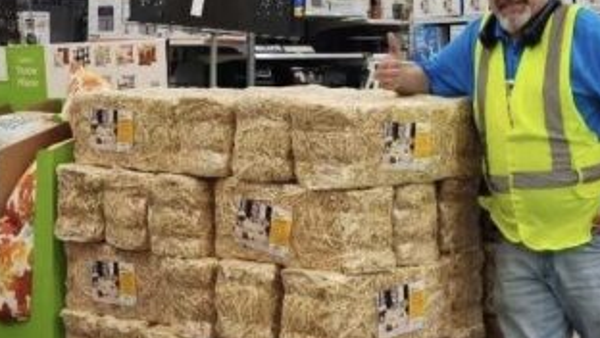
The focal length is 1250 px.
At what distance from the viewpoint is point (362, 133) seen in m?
3.26

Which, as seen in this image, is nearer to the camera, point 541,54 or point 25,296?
point 541,54

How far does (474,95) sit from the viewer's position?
11.8 ft

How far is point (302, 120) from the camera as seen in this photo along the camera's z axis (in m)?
3.29

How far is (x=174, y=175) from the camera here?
3.61m

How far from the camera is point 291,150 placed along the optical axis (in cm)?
335

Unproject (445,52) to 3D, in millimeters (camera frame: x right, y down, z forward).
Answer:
(429, -345, 3768)

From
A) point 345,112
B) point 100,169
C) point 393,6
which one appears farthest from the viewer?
point 393,6

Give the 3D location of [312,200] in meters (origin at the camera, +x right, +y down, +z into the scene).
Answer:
(0.03, 0.08, 3.27)

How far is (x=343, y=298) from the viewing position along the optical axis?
320 cm

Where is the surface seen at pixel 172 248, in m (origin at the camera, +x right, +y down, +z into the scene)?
(-0.37, 0.23, 3.59)

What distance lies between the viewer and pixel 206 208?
11.7ft

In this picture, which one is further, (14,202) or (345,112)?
(14,202)

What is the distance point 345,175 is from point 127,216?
0.79m

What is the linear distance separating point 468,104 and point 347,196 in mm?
597

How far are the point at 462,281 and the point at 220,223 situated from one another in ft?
2.35

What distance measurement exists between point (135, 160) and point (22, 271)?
59cm

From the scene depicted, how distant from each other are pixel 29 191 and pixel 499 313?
5.02 feet

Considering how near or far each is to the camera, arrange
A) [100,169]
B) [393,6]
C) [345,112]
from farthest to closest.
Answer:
[393,6] → [100,169] → [345,112]

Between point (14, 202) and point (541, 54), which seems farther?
point (14, 202)

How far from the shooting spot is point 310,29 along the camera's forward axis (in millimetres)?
10306

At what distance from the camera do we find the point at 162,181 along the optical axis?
3.61 meters

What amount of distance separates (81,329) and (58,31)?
25.3 feet
